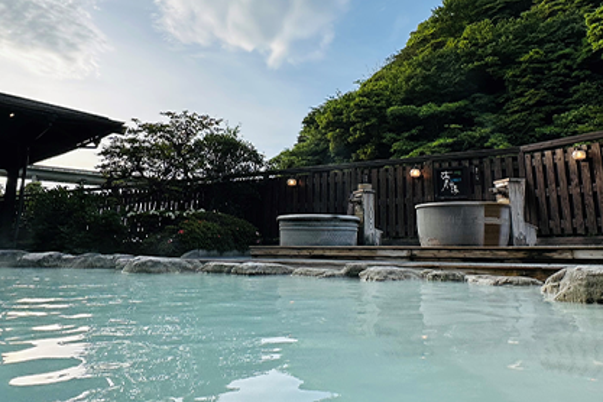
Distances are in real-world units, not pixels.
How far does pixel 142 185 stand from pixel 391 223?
652 centimetres

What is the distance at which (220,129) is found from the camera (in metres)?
10.7

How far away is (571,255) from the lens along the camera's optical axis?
12.2 feet

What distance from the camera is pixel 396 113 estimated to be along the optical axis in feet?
43.2

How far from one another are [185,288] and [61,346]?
204 centimetres

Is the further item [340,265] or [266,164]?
[266,164]

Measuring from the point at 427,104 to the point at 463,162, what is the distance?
20.9 ft

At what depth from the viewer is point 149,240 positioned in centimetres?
812

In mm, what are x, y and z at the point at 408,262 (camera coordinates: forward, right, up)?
(4852, 1396, -787)

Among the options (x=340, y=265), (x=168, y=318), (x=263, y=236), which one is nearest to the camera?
(x=168, y=318)

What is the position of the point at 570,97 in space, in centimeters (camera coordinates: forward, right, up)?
(1194, 909, 349)

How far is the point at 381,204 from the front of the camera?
27.2 feet

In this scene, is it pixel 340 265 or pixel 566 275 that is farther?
pixel 340 265

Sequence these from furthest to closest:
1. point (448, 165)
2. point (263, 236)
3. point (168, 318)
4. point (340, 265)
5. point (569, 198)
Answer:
point (263, 236) → point (448, 165) → point (569, 198) → point (340, 265) → point (168, 318)

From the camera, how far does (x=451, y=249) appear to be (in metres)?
4.56

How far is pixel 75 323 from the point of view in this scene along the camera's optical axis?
6.74ft

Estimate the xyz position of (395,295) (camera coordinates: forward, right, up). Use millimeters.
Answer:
(2838, 714, -706)

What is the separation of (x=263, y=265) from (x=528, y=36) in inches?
557

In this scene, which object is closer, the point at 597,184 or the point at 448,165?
the point at 597,184

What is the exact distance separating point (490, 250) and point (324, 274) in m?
1.95

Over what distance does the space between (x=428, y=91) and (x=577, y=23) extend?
5.92 metres

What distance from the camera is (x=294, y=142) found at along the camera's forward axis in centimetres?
1944

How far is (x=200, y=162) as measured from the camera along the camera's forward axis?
33.4 feet
